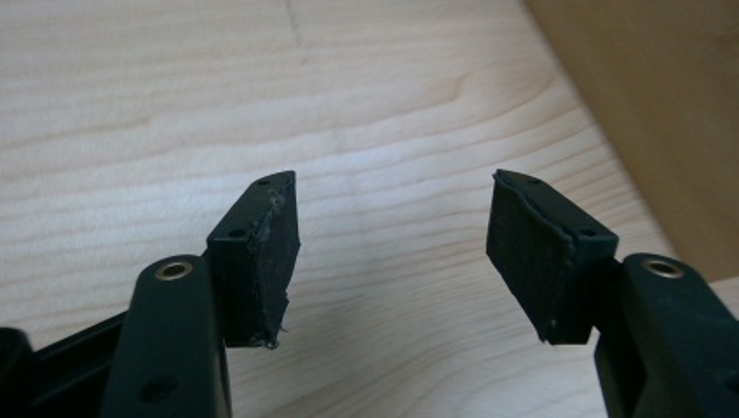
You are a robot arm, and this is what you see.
Determine whether the box wall near (663,105) is located at a distance greater than 0.2 meters from the camera. Return a boolean.
=> False
Estimate the distance from the camera to the surface at (47,270). No need to be exact. Reply in plain English.
=> Roughly 0.12 meters.
the depth at the surface at (680,195)? No need to be exact. Reply in plain English.
=> The surface at (680,195) sits about 0.14 meters away.
At what distance from the camera does the surface at (344,300) appear? No need to be exact. Reply in plain English.
=> The camera is 0.12 meters from the surface at (344,300).
0.07 meters: is the surface at (345,229) farther than that from the camera? Return a boolean.
=> True
